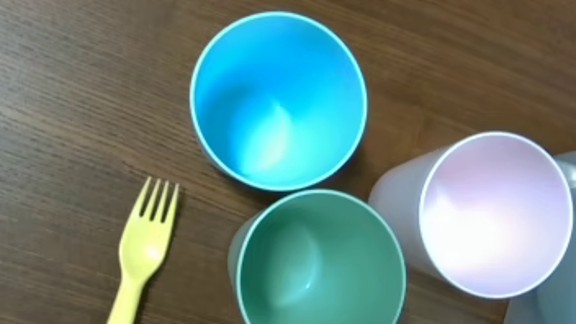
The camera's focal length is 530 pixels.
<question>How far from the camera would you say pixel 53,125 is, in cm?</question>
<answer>28.3</answer>
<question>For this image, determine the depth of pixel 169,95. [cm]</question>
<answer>30.1</answer>
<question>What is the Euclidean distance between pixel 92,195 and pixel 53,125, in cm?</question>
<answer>4.5</answer>
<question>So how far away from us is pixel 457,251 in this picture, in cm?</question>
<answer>31.9</answer>
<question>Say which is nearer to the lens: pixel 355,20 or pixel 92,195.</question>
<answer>pixel 92,195</answer>
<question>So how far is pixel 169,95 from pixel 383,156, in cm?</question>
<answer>13.4</answer>
